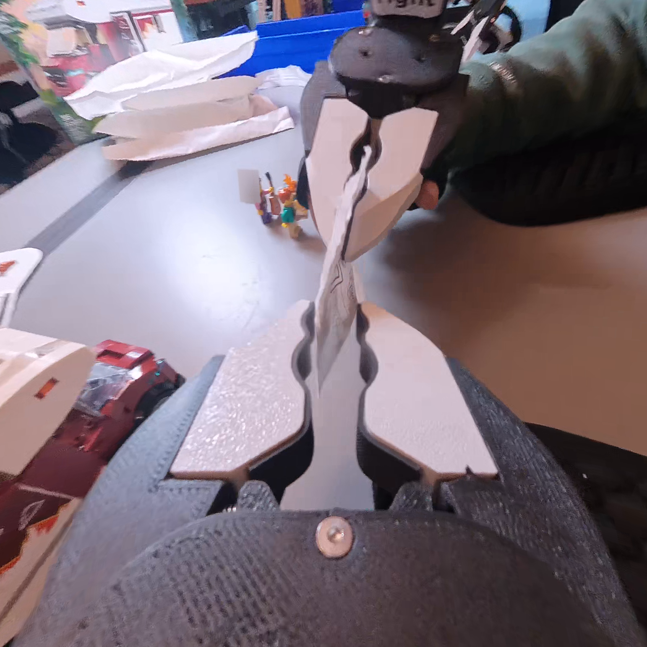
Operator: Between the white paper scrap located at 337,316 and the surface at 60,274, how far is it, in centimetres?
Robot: 31.3 cm
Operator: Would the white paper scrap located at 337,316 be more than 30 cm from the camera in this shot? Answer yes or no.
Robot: No
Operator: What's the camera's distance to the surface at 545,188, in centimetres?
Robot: 25.2 cm
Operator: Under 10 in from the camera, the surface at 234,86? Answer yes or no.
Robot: No
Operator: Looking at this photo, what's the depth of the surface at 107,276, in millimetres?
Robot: 296 mm
